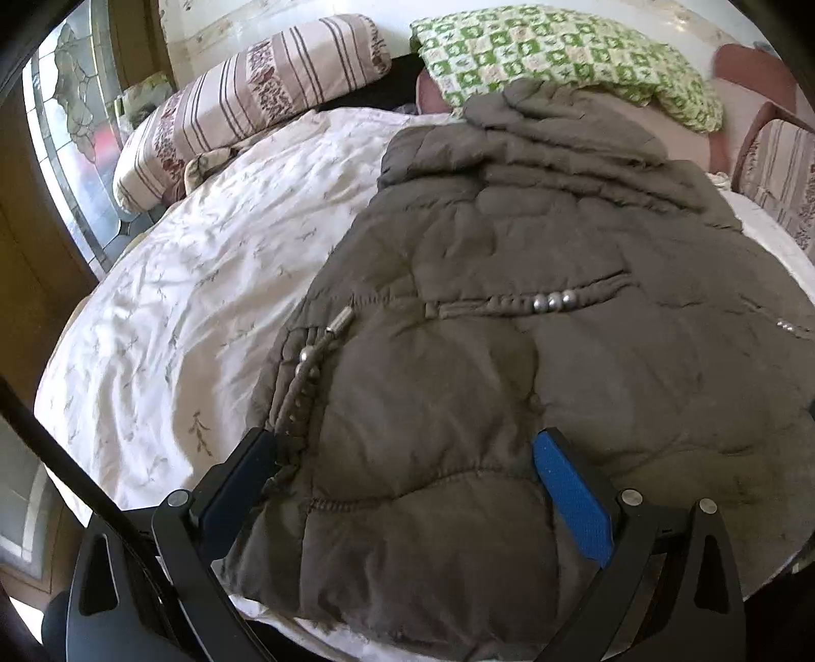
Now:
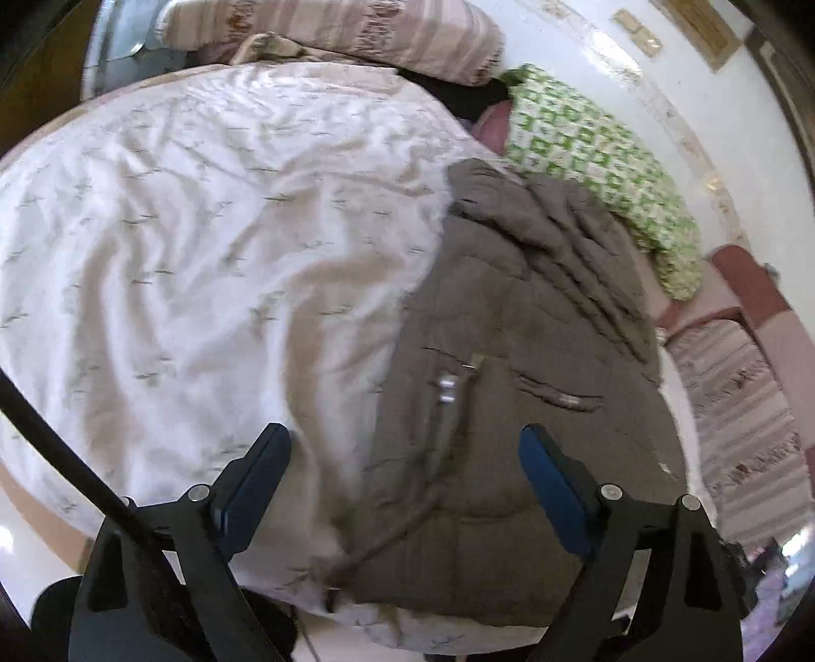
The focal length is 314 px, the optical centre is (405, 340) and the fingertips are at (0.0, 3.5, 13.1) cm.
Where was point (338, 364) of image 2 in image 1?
[232, 378]
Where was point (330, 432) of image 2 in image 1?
[225, 435]
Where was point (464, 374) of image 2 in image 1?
[321, 339]
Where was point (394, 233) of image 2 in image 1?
[317, 245]
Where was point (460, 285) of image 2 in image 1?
[343, 253]
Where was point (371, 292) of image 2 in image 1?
[277, 306]
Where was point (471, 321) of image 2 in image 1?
[350, 280]
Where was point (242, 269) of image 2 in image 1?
[178, 343]
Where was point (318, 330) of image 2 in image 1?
[215, 359]
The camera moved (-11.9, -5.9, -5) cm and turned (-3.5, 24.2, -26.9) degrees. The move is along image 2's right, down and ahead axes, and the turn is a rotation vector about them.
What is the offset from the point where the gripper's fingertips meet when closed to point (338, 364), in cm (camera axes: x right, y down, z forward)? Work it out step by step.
Match in image 1: (232, 378)
Lens distortion: too large to triangulate
Depth by eye ≈ 15.6 cm
Right of the camera = (x - centre x) · depth / focal length = (338 - 405) · 15.6 / 314 = -3.3 cm
Down from the camera = (y - centre y) · depth / focal length = (364 - 340) · 15.6 / 314 = 1.2 cm
Offset = (right, down, depth) - fingertips = (-3.3, 1.2, 15.6) - (0.0, 3.5, 13.1) = (-3.3, -2.3, 2.5) cm
If I closed now, would that point be between the fingertips? no
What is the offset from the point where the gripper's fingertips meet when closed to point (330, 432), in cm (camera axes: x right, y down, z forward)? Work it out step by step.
Match in image 1: (225, 435)
Lens distortion: too large to triangulate
Depth by eye ≈ 13.8 cm
Right of the camera ≈ -3.5 cm
Down from the camera ≈ 4.2 cm
Offset = (right, down, depth) - fingertips = (-3.5, 4.2, 13.8) - (0.0, 3.5, 13.1) = (-3.5, 0.7, 0.7) cm
If I closed now, would that point be between the fingertips? maybe
